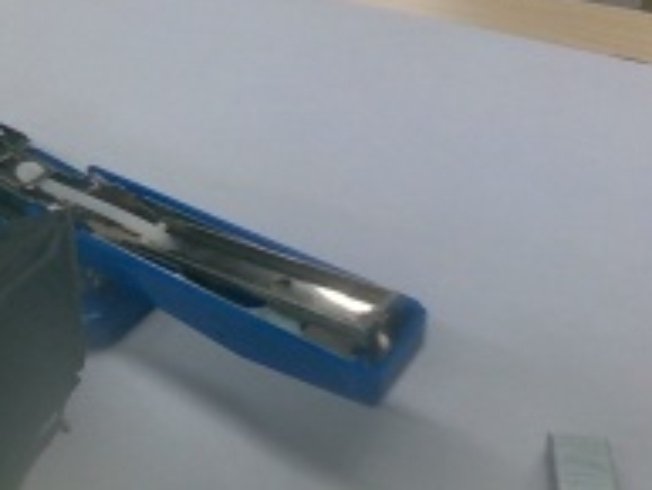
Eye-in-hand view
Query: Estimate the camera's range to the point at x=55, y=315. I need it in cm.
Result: 8.8 cm
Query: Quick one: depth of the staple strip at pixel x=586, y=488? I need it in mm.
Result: 163 mm
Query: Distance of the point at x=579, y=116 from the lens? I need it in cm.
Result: 28.2 cm
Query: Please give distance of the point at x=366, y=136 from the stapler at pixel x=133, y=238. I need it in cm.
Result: 11.6 cm
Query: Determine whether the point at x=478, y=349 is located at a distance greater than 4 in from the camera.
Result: yes
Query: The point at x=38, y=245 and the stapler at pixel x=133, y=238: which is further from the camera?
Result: the stapler at pixel x=133, y=238
